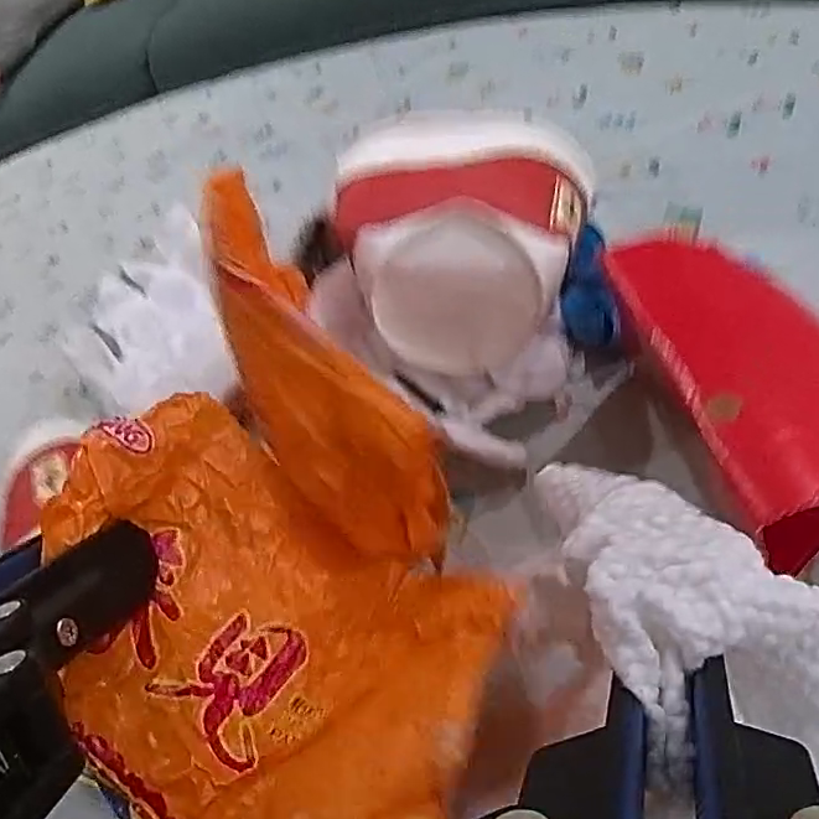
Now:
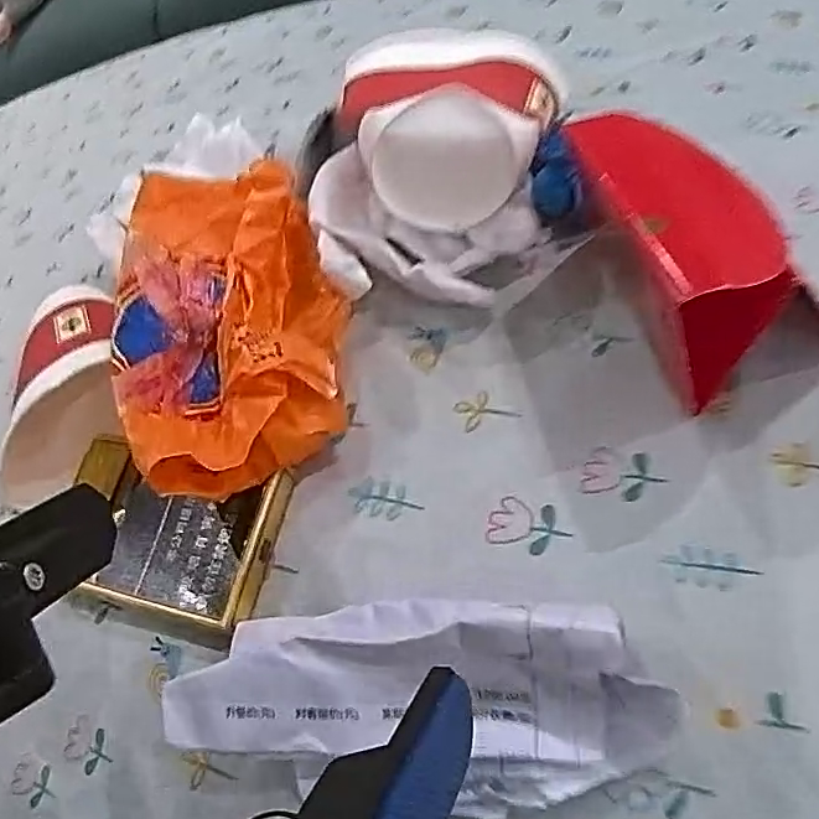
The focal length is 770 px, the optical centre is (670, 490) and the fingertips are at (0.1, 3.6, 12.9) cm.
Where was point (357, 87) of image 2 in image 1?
[352, 193]
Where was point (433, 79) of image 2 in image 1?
[439, 187]
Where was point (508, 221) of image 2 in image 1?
[536, 355]
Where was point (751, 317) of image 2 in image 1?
out of view
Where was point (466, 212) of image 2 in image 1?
[487, 351]
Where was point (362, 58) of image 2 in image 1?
[356, 149]
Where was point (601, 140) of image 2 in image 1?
[648, 279]
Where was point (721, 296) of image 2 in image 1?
[809, 512]
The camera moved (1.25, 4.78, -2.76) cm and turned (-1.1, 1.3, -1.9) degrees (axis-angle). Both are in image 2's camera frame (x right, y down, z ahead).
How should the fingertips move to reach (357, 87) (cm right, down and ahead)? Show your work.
In image 1: (352, 193)
Lens distortion: too large to triangulate
Depth by eye: about 24.1 cm
Right of the camera: about -11.7 cm
Down from the camera: about -15.0 cm
Offset = (right, down, depth) - fingertips = (-11.7, -15.0, 24.1) - (0.1, 3.6, 12.9) = (-11.8, -18.6, 11.2) cm
Between the fingers? no
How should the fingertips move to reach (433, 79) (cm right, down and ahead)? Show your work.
In image 1: (439, 187)
Lens distortion: too large to triangulate
Depth by eye: about 24.2 cm
Right of the camera: about -8.6 cm
Down from the camera: about -15.0 cm
Offset = (right, down, depth) - fingertips = (-8.6, -15.0, 24.2) - (0.1, 3.6, 12.9) = (-8.7, -18.6, 11.3) cm
Between the fingers? no
